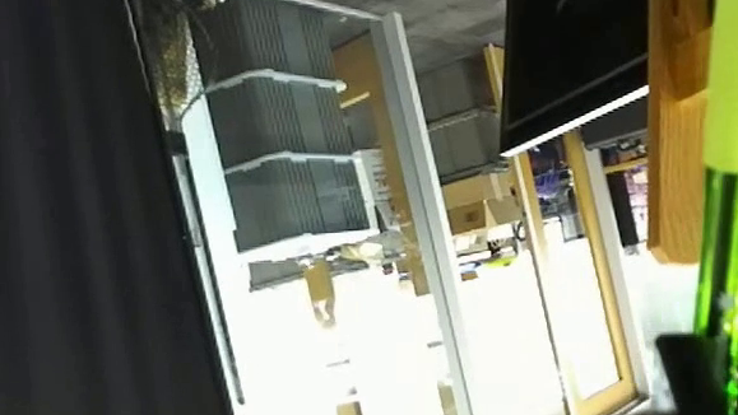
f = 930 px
Where along the depth axis is pixel (4, 169), counting from the camera in feet? Number only.
7.1

Report the depth value at pixel (602, 378). Measure in feet. Number only.
18.3

Give me the range from the camera to pixel (441, 172). Measure in feet. Number only.
16.7

Check whether pixel (430, 121) lies at a greater depth than pixel (302, 315).
Yes

I need to know: is pixel (117, 297) over 17 feet from the camera?
No

From the camera, how far is pixel (119, 144) in feet? Number only.
8.0

What's the straight distance from pixel (302, 315) over to pixel (430, 121) in feet? Number only.
5.0

I'd like to know the distance between pixel (4, 169) and pixel (117, 297). Measure in feet. Number only.
1.2

